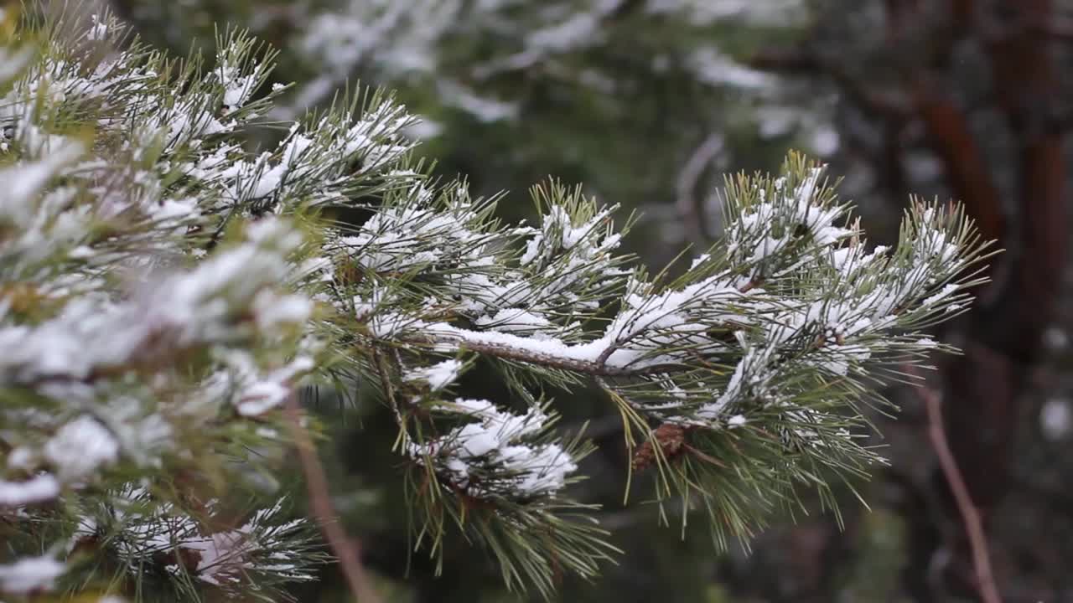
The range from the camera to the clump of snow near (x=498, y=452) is 94.9 centimeters.
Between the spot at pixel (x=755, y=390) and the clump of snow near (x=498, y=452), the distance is 17.5 centimeters.
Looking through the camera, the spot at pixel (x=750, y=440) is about 96.1 centimeters away.
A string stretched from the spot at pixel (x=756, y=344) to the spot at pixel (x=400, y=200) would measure 28.2 centimeters.
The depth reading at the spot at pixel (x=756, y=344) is 95.5 centimeters.
